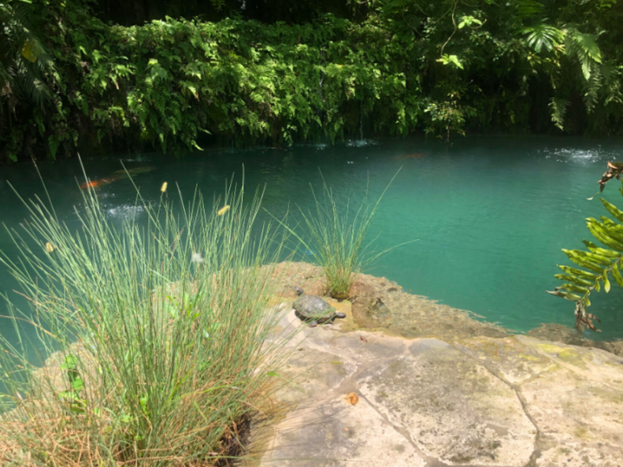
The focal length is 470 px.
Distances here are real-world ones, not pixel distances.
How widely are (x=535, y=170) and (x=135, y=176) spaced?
5445mm

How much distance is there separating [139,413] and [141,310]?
290mm

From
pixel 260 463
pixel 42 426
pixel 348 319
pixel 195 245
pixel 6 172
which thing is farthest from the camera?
pixel 6 172

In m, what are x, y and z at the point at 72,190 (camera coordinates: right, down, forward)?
(-2.83, -0.51, 5.60)

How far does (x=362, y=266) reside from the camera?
349 cm

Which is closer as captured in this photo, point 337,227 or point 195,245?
point 195,245

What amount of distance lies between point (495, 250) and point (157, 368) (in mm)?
3455

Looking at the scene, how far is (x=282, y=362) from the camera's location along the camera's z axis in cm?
207

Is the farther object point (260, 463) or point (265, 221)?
point (265, 221)

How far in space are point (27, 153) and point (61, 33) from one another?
1688mm

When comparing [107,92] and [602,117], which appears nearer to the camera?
[107,92]

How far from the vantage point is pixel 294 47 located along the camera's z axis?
7.64 metres

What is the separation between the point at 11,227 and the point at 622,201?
20.5 feet

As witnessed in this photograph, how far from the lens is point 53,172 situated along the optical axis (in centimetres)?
627

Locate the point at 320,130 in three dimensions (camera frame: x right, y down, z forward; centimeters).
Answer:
(16, -177, 813)

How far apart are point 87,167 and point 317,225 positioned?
4.17 meters

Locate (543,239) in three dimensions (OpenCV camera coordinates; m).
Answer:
(2.08, 0.06, 4.27)

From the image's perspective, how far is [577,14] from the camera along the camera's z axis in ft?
26.9

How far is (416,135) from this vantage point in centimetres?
908

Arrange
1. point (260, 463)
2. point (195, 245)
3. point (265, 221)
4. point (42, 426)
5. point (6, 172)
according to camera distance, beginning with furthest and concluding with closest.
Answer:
1. point (6, 172)
2. point (265, 221)
3. point (195, 245)
4. point (260, 463)
5. point (42, 426)

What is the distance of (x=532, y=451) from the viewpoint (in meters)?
1.55

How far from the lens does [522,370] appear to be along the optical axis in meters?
2.06

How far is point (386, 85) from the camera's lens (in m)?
8.03
